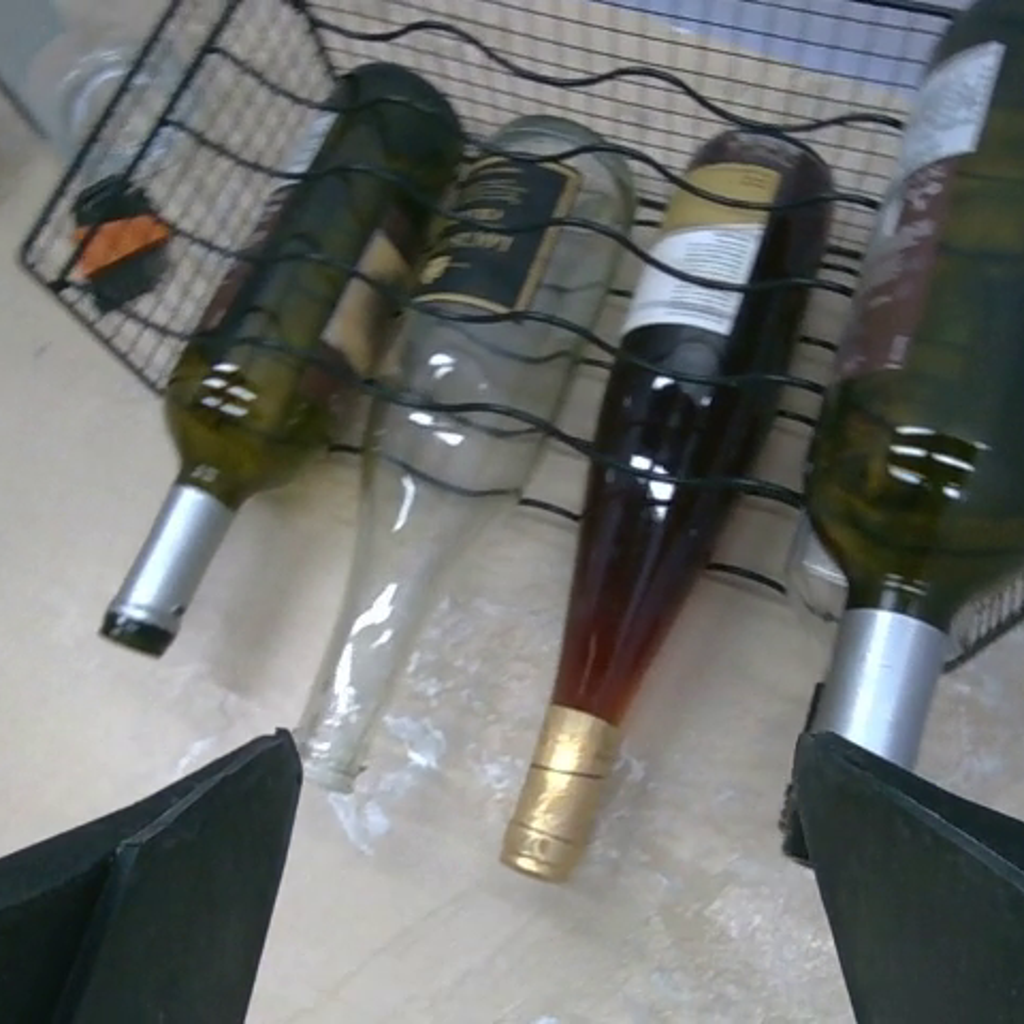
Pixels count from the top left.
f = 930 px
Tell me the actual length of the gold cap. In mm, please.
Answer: 62 mm
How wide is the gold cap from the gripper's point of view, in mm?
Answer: 29 mm
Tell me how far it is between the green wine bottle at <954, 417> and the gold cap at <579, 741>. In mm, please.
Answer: 181 mm
